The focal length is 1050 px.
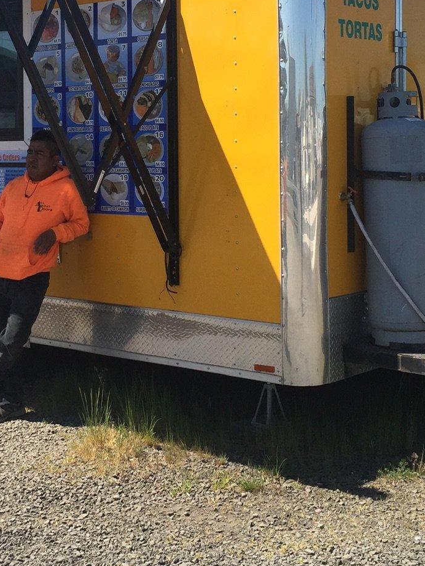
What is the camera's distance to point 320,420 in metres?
5.75

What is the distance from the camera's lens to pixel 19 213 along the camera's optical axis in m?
5.78

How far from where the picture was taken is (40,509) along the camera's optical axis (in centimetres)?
475

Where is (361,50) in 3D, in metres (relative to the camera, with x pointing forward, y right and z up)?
(5.11, 0.73, 1.14)

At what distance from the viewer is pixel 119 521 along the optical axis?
4611 mm

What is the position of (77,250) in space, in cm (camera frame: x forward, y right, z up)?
(597, -77, 19)

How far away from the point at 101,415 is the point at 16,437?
475 mm

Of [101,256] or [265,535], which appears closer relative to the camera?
[265,535]

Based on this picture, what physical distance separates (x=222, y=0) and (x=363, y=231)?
1318 mm

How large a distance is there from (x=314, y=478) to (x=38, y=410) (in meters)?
1.92

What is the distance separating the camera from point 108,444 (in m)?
5.45

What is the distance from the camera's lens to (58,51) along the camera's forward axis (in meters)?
5.94

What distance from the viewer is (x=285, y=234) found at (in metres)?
4.92

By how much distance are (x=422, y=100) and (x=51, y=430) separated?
2705 mm

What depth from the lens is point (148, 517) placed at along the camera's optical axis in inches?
183

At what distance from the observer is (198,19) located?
5184mm

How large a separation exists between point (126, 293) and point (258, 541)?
1731 mm

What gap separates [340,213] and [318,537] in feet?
4.91

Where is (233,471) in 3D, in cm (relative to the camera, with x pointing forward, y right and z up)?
(517, 10, -89)

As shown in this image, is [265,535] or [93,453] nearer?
[265,535]
